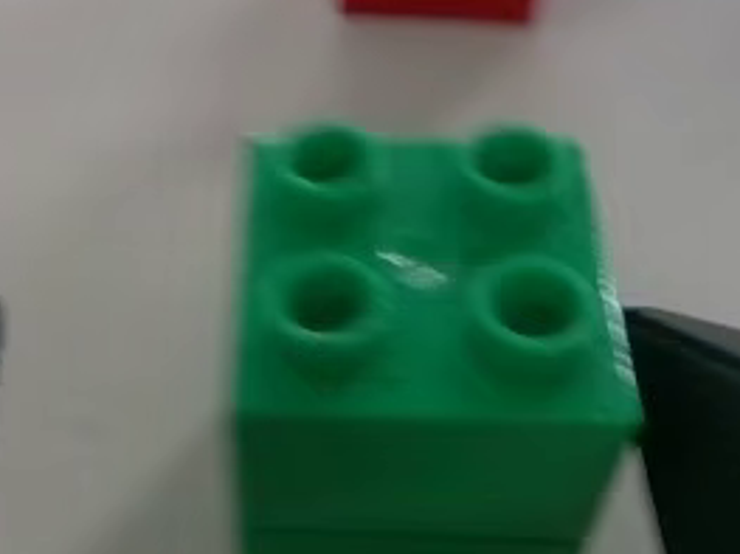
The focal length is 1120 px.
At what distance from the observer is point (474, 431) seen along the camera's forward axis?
0.088 m

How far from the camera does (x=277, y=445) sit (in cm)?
9.1

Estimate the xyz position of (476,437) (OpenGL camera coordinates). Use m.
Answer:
(0.008, -0.013, -0.089)

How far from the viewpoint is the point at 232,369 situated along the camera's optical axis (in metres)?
0.089

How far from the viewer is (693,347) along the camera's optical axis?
95 millimetres

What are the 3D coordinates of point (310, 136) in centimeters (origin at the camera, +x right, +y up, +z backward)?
(-0.6, 1.3, -10.3)

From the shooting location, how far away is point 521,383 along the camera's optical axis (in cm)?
8.9

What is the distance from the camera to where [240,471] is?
0.094 meters

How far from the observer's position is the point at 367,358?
89mm

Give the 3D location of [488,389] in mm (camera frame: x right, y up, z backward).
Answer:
(9, -9, -89)

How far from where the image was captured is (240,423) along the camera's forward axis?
0.290 feet

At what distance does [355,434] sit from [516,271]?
0.018m

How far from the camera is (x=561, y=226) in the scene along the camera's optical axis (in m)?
0.099

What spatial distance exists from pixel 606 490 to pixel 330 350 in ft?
0.088
